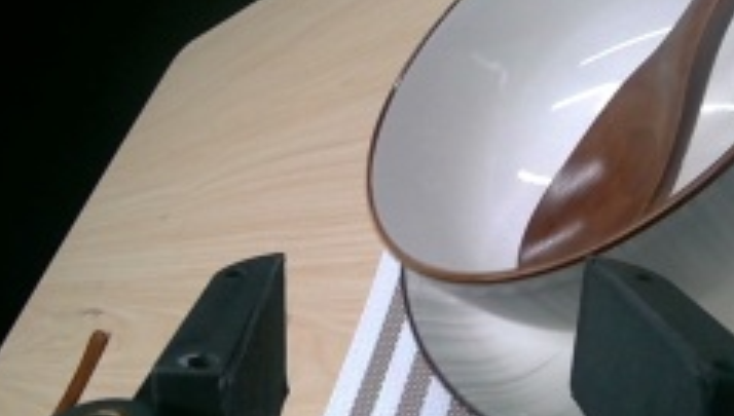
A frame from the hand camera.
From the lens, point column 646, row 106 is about 15 cm away.
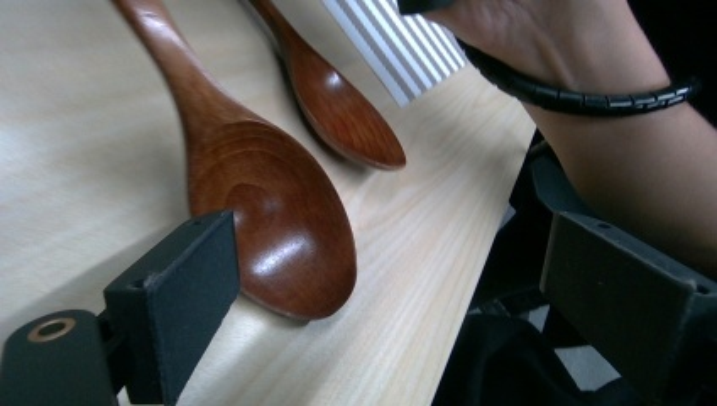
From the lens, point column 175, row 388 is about 6 cm away.
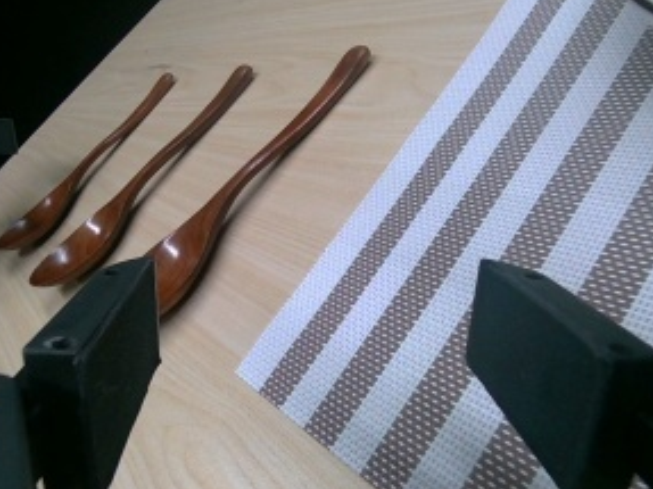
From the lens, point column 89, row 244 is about 26 cm away.
